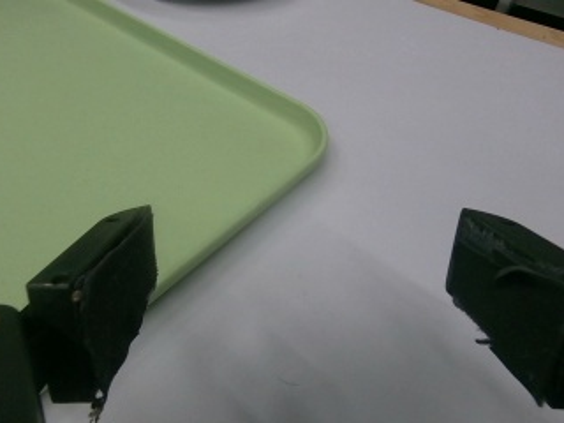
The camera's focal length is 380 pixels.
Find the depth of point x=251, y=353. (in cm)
14.0 centimeters.

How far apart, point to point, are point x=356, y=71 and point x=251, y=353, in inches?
8.4 inches.

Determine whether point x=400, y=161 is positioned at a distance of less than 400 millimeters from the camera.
Yes.

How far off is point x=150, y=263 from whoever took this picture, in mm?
90 millimeters.

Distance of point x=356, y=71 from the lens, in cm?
27.4 centimeters.

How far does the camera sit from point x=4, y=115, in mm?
213 millimeters.

